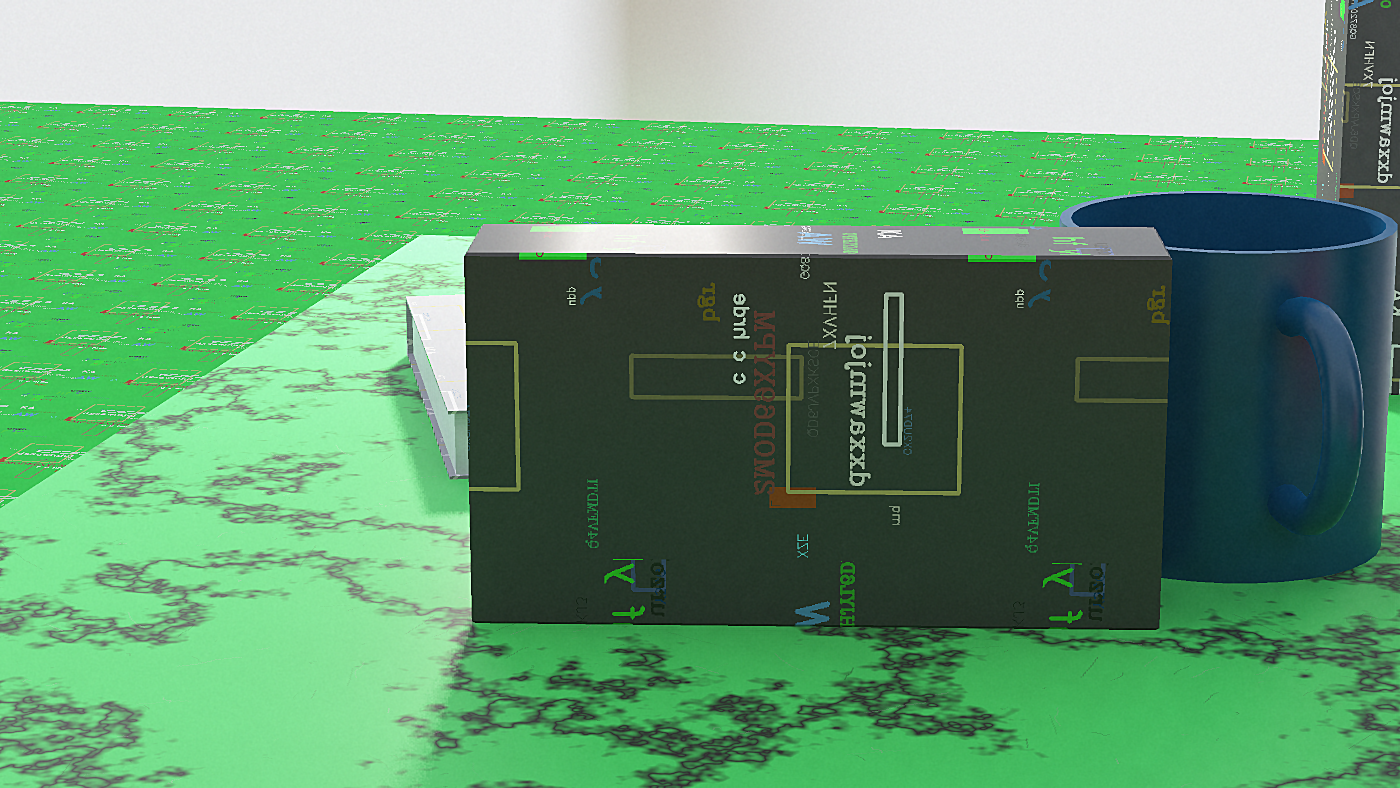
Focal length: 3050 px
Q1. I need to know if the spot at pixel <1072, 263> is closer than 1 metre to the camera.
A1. yes

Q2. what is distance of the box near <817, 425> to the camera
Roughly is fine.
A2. The z-distance from the camera to the box near <817, 425> is 0.75 metres.

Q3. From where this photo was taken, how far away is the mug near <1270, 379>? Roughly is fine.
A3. The distance between the camera and the mug near <1270, 379> comes out to 0.79 metres.

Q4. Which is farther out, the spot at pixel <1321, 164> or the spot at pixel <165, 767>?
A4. Of the spot at pixel <1321, 164> and the spot at pixel <165, 767>, the one sitting further away is the spot at pixel <1321, 164>.

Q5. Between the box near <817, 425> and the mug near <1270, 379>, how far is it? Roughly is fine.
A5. The distance separating the mug near <1270, 379> and the box near <817, 425> is roughly 0.12 metres.

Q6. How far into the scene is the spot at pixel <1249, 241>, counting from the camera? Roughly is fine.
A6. Along the camera's viewing axis, the spot at pixel <1249, 241> is 0.86 metres out.

